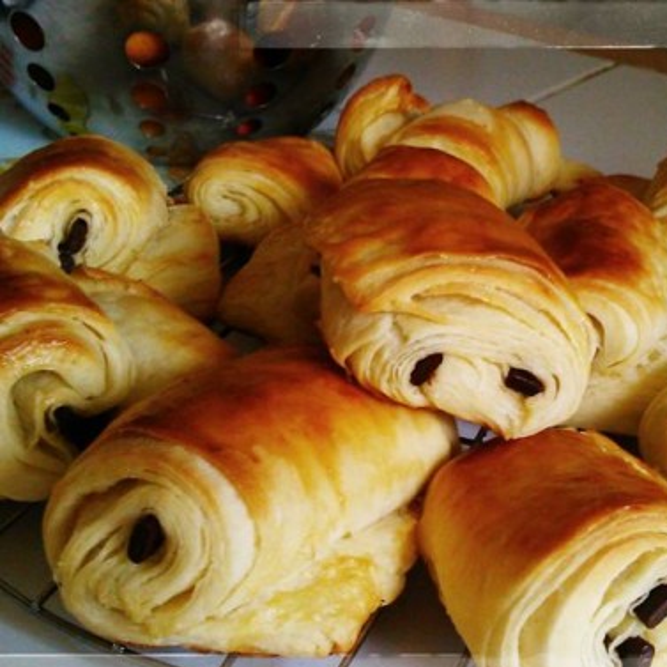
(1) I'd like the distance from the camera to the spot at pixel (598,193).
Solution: about 20.6 inches
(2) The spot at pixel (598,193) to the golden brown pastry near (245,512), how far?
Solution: about 6.8 inches
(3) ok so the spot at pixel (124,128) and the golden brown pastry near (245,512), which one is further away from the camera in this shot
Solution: the spot at pixel (124,128)
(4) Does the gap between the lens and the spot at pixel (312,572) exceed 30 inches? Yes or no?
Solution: no
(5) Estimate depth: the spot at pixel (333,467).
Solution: about 16.8 inches
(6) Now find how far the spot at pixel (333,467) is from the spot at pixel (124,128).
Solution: about 7.3 inches
